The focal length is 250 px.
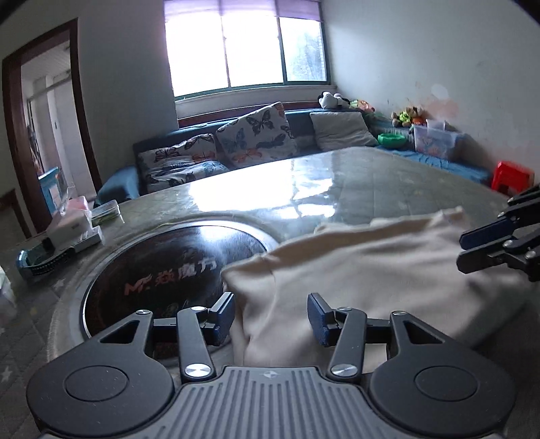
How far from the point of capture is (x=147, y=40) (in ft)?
4.485

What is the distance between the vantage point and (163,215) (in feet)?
1.332

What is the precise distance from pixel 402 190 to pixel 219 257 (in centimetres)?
33.0

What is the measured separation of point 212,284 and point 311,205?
20.1cm

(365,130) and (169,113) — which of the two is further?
(365,130)

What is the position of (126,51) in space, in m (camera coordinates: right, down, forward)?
(-1.167, -1.490, 1.338)

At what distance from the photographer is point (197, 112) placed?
2349 millimetres

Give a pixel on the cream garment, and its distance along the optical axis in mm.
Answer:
(365, 267), 188 mm

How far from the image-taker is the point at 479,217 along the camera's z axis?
29.2cm

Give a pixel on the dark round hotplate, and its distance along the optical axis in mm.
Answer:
(162, 270), 273 mm

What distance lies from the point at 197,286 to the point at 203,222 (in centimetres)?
14.4

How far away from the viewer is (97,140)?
5.146 ft

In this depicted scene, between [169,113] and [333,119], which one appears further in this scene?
[333,119]

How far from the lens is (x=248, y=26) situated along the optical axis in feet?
7.069

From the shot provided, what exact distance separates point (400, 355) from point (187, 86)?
9.750ft

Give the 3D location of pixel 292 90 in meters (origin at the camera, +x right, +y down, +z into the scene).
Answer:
(0.250, -1.760, 2.632)

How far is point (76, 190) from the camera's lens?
3.227 meters

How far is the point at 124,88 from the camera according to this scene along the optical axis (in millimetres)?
1488

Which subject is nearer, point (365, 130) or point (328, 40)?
point (365, 130)
